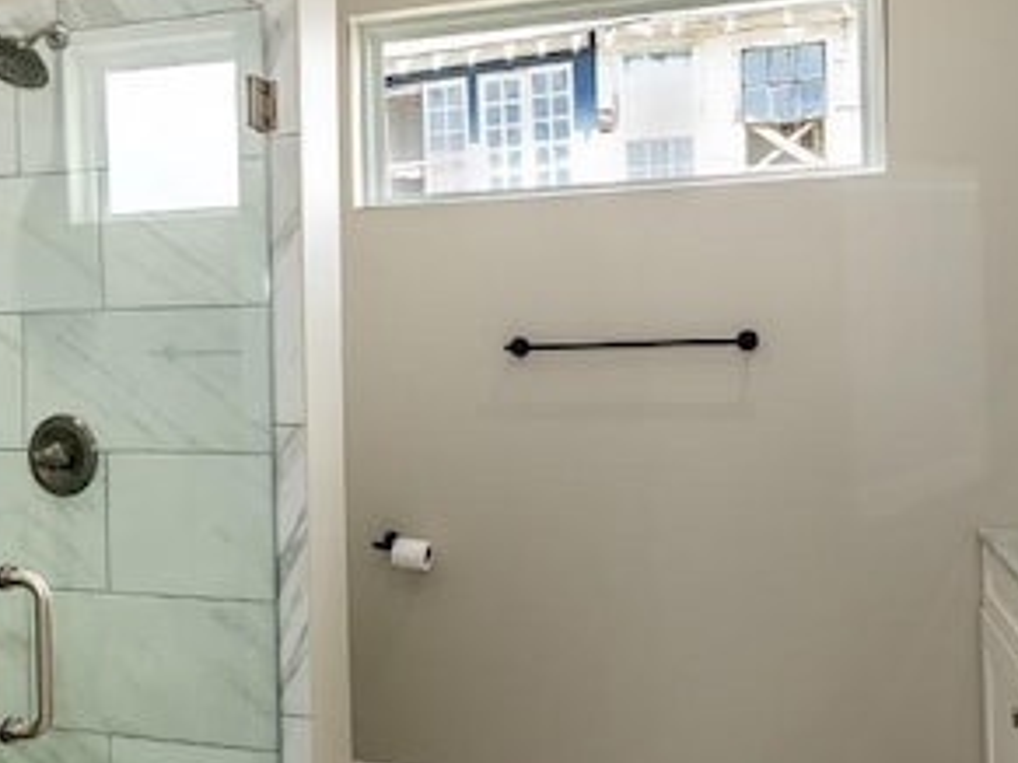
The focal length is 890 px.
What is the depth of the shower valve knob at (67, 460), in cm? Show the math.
Opposite edges: (62, 412), (62, 499)
Physical size ≈ 16.5 cm
Apparent size = 499 - 412 = 87 px
Distance from the camera = focal length × physical size / apparent size = 890 × 16.5 / 87 = 168.8 cm
